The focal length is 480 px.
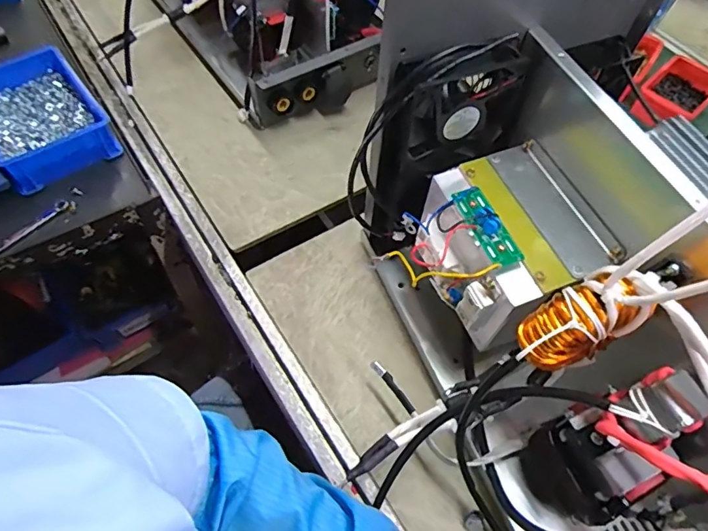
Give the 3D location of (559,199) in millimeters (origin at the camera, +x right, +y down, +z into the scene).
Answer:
(208, -66, 481)

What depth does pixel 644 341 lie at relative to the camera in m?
0.533

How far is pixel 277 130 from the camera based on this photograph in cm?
77.3

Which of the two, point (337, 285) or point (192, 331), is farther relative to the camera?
point (192, 331)

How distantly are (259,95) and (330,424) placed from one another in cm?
47.2

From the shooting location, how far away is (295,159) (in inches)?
29.15

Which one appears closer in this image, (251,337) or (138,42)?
(251,337)

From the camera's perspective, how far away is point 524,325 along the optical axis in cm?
39.6

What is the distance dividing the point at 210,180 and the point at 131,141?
14.2 centimetres

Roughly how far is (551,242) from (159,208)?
0.515 meters

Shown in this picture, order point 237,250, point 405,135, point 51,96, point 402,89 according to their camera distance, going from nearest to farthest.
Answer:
point 402,89 < point 405,135 < point 237,250 < point 51,96

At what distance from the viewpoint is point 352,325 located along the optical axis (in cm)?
60.0

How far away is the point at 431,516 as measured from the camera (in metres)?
0.496

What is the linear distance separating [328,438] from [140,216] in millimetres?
398

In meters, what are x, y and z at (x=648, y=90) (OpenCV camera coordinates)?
(0.501, -0.298, 0.808)

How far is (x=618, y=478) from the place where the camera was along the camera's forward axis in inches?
16.15

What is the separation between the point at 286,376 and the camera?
1.889 feet

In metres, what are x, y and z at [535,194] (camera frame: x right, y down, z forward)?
(0.185, -0.072, 0.484)

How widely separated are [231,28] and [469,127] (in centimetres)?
48.3

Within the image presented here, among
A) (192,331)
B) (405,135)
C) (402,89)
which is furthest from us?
(192,331)

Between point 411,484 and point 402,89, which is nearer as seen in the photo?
point 402,89

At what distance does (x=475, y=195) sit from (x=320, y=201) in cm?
28.8

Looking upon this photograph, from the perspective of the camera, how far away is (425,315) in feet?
2.011
